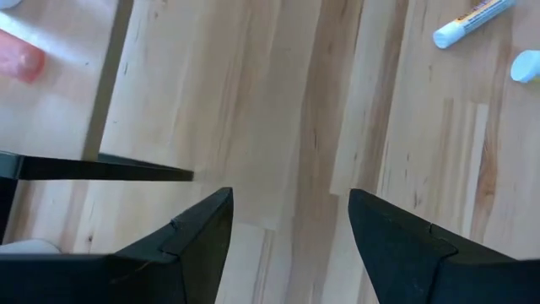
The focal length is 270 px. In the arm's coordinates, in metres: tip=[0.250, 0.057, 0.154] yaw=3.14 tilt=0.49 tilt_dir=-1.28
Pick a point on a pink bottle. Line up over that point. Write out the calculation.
Pink bottle: pixel (21, 56)
Going straight down, the gripper lands at: (308, 193)
Gap right in the image: about -0.152 m
Gap up in the image: about 0.079 m
Image right, in the arm's axes = (cos(yaw), sin(yaw)) = (cos(3.14), sin(3.14)) = (-1.000, 0.002)
Image up, in the arm's axes = (-sin(yaw), cos(yaw)) = (-0.002, -1.000)
Move = gap right * image right + gap up * image up = -0.152 * (-1.000, 0.002) + 0.079 * (-0.002, -1.000) = (0.152, -0.079) m
Target = tip + move = (0.250, 0.057) + (0.152, -0.079) = (0.402, -0.022) m
Length of the move = sqrt(0.152^2 + (-0.079)^2) = 0.171 m
Lined up before the move (within 0.02 m)? 0.171 >= 0.02, so no
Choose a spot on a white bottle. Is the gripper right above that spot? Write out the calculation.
White bottle: pixel (452, 32)
Going straight down, the gripper lands at: (308, 193)
Gap right in the image: about 0.137 m
Gap up in the image: about 0.148 m
Image right, in the arm's axes = (cos(yaw), sin(yaw)) = (cos(3.14), sin(3.14)) = (-1.000, 0.002)
Image up, in the arm's axes = (-sin(yaw), cos(yaw)) = (-0.002, -1.000)
Move = gap right * image right + gap up * image up = 0.137 * (-1.000, 0.002) + 0.148 * (-0.002, -1.000) = (-0.137, -0.148) m
Target = tip + move = (0.250, 0.057) + (-0.137, -0.148) = (0.113, -0.091) m
Length of the move = sqrt((-0.137)^2 + (-0.148)^2) = 0.202 m
Lined up (within 0.02 m)? 0.202 >= 0.02, so no
